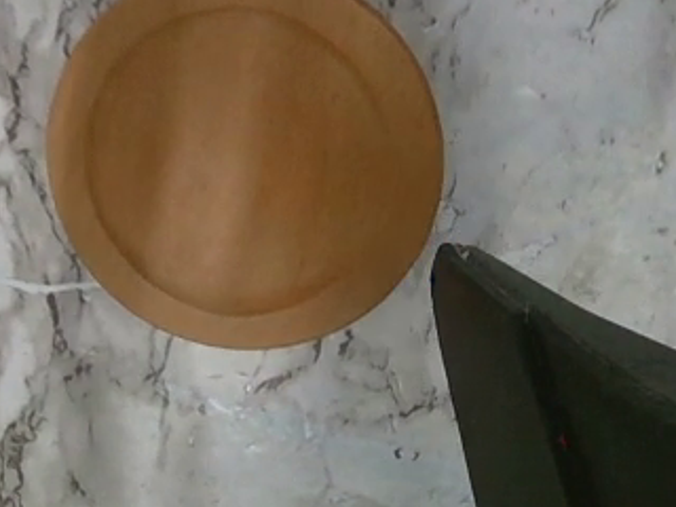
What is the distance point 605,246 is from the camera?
7.49 inches

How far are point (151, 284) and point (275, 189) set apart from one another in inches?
1.48

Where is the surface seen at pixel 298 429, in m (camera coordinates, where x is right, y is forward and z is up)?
(-0.010, 0.211, -0.043)

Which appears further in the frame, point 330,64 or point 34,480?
point 34,480

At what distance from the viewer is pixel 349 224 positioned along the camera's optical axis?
7.40 inches

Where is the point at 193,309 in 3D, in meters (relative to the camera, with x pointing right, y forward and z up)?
(-0.034, 0.195, -0.013)

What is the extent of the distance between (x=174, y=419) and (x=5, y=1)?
0.112 meters

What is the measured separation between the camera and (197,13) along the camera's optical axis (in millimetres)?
173

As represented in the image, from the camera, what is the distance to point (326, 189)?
0.612 feet

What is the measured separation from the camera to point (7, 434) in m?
0.219

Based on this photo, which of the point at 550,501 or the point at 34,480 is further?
the point at 34,480

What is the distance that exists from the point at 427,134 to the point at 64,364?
0.109 m

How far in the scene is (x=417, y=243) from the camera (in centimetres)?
18.8

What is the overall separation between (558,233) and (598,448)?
0.339 ft

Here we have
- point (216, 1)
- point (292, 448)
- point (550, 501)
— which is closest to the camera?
point (550, 501)

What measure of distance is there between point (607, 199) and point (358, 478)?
9.0cm

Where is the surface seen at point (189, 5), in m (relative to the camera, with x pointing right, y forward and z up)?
(-0.032, 0.173, 0.054)

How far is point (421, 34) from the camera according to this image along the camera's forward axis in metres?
0.178

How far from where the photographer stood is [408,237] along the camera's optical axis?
0.188m

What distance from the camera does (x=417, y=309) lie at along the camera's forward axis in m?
0.198

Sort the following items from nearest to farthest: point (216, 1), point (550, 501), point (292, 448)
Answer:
point (550, 501)
point (216, 1)
point (292, 448)

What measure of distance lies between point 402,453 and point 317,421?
0.022 m
